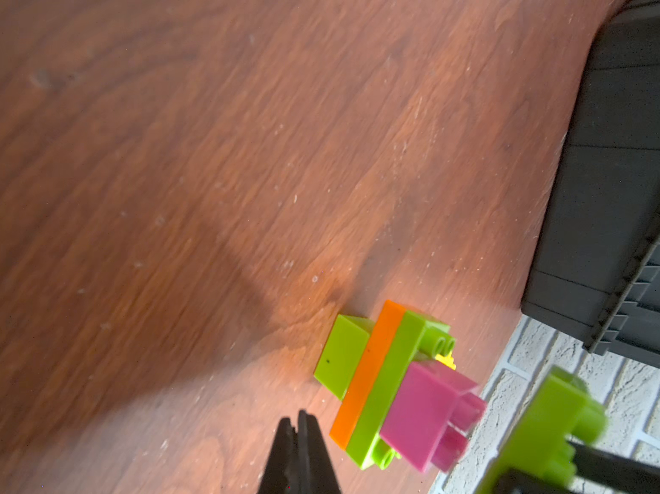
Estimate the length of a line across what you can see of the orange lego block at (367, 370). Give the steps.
Real span ~ 6.3 cm
Edge pixels: (336, 442), (396, 303)
Apparent span = sqrt((396 - 336)**2 + (442 - 303)**2) = 151 px
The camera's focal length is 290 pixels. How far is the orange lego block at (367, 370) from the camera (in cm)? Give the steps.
Distance = focal length * real span / apparent span = 290 * 6.3 / 151 = 12.1 cm
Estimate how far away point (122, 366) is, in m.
0.08
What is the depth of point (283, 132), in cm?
8.7
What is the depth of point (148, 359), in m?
0.08
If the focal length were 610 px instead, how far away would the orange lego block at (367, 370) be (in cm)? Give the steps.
Distance = focal length * real span / apparent span = 610 * 6.3 / 151 = 25.5 cm
